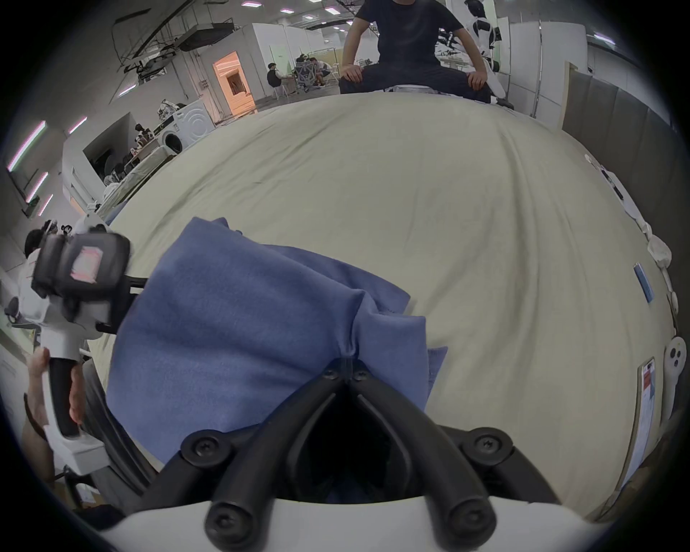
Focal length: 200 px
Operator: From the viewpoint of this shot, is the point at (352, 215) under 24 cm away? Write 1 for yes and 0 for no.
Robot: 1
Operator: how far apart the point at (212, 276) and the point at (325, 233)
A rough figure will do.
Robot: 10 cm
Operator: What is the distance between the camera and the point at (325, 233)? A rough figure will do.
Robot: 17 cm
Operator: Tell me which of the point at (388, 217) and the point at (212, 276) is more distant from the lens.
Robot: The point at (388, 217)
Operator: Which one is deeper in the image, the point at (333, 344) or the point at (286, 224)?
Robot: The point at (286, 224)
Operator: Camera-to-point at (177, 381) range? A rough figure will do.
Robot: 10 cm
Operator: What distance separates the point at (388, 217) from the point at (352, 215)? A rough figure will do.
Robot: 3 cm
